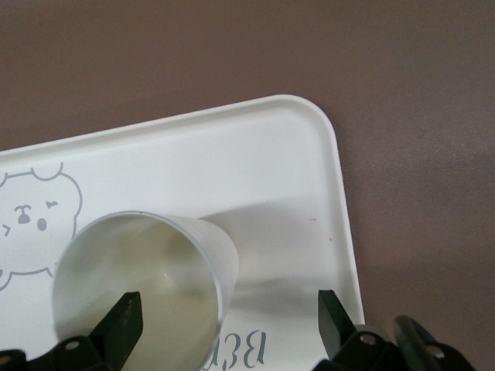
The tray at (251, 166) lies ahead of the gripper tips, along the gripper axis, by 43 mm.
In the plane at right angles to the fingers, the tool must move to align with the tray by 13 mm right and 69 mm up.
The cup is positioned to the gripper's left.
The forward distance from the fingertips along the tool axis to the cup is 39 mm.
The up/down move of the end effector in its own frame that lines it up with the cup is 5 mm up.
